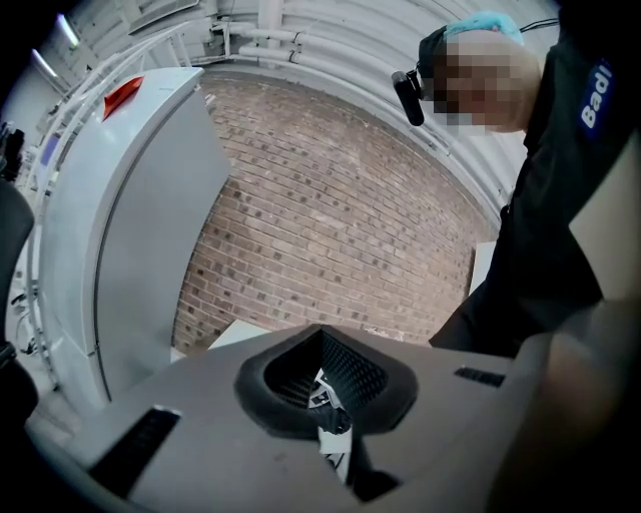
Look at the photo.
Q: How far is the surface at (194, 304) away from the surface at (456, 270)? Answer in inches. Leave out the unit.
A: 79.2
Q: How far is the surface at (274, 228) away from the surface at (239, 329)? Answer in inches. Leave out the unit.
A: 21.7
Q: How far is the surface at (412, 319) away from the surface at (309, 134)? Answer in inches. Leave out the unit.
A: 59.3
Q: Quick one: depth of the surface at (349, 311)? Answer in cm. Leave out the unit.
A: 87.0
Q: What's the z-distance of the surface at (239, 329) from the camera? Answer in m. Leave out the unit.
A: 0.651
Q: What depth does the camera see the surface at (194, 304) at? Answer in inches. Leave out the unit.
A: 27.1
